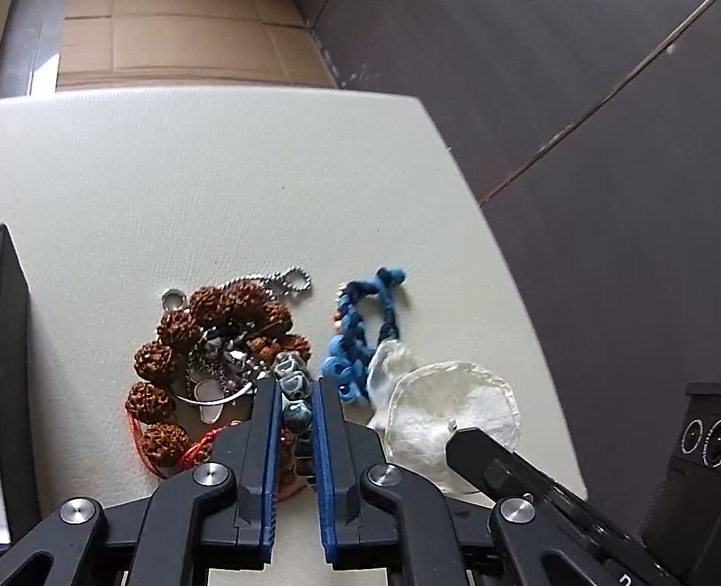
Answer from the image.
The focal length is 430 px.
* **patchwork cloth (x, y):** not in view
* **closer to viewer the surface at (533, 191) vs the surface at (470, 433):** surface at (470, 433)
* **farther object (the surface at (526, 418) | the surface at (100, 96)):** surface at (526, 418)
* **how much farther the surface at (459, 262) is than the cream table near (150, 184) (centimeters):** 9
